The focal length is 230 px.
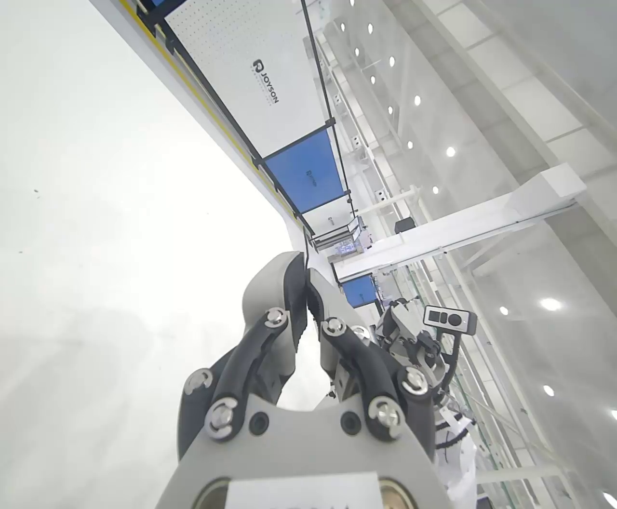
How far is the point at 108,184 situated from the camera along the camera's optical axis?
0.207 metres

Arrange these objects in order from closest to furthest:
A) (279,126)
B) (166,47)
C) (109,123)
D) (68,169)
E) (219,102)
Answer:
1. (68,169)
2. (109,123)
3. (166,47)
4. (219,102)
5. (279,126)

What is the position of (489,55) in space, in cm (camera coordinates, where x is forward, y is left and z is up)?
(282.5, -253.3, 292.4)

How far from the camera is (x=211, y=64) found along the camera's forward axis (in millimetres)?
1658

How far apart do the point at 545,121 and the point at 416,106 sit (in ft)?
7.696

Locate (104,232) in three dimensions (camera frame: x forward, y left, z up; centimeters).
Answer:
(19.0, 17.5, 3.2)

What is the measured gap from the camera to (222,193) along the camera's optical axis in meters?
0.422

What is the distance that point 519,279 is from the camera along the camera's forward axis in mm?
3408

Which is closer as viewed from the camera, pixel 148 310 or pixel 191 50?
pixel 148 310

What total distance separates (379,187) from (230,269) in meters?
5.493

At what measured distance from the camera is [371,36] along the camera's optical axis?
15.127 ft

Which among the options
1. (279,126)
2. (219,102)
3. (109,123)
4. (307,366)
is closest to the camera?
(109,123)

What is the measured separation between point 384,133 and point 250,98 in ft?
14.449

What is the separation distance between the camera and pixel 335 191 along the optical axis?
11.192 ft

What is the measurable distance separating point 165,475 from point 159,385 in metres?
0.067

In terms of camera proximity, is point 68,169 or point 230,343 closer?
point 68,169

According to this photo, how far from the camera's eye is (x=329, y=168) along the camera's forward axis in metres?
2.943

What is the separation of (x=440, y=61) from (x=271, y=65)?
3558 millimetres

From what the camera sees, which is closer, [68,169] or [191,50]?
[68,169]

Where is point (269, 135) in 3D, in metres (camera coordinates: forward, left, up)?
(2.280, 0.360, 1.396)

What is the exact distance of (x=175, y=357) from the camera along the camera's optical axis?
21.4 centimetres

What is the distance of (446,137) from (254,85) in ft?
11.954

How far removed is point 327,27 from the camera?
4993 millimetres
